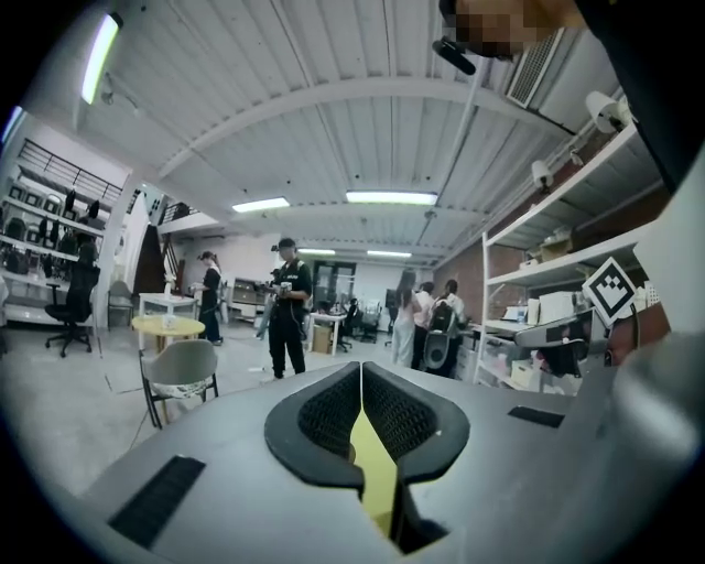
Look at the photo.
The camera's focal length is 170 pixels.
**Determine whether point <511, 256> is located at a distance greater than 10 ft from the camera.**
no

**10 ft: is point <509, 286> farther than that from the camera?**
no

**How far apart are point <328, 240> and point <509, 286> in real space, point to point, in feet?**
15.3 ft

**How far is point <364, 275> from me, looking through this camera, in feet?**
16.7 ft

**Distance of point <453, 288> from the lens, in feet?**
7.2 ft

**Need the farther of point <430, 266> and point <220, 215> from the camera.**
point <430, 266>

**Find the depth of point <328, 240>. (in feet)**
16.8 ft

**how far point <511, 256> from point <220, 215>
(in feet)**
19.4 ft

